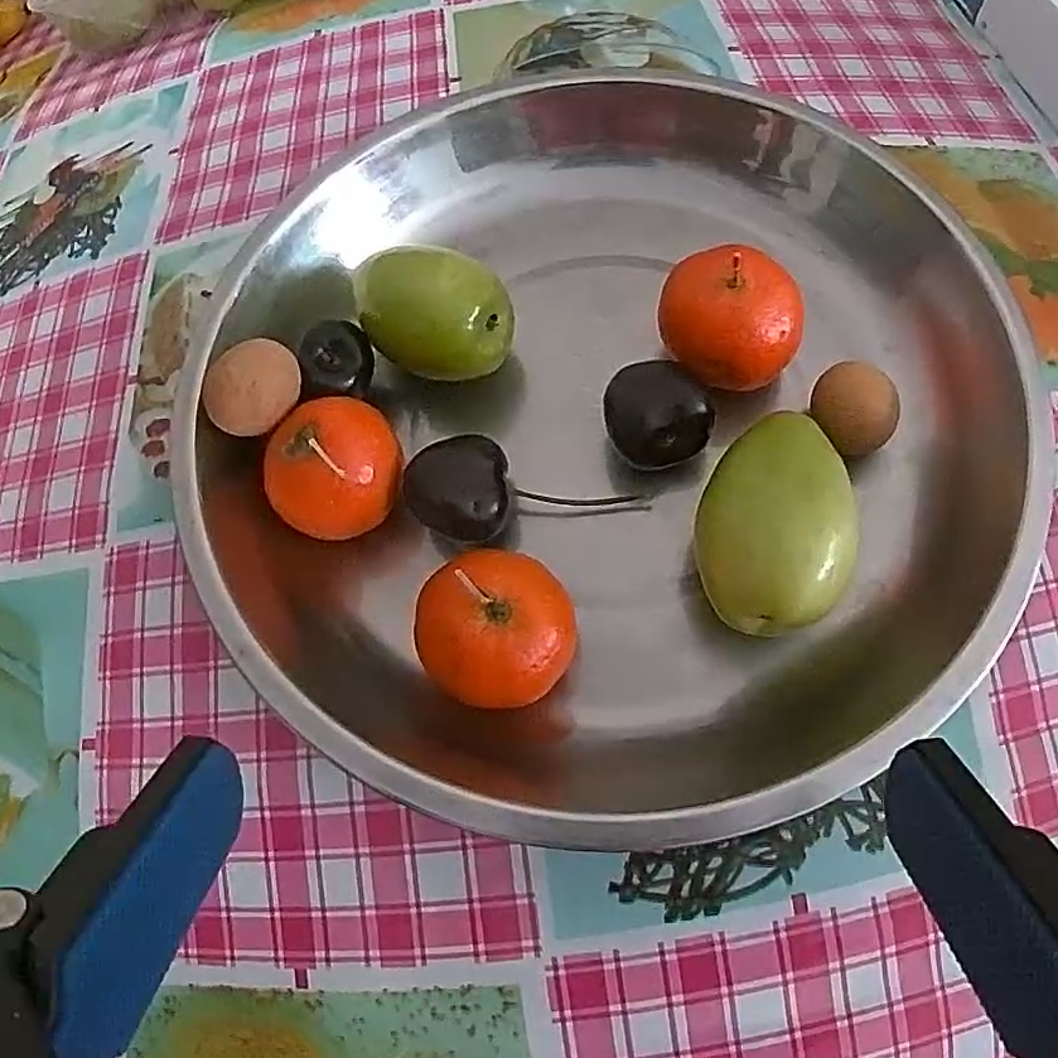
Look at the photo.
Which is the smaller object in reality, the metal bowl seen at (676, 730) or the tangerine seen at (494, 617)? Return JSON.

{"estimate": "tangerine"}

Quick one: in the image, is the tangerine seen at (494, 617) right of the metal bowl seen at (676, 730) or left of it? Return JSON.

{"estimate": "left"}

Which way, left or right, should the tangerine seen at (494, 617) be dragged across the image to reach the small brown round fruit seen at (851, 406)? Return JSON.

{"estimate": "right"}

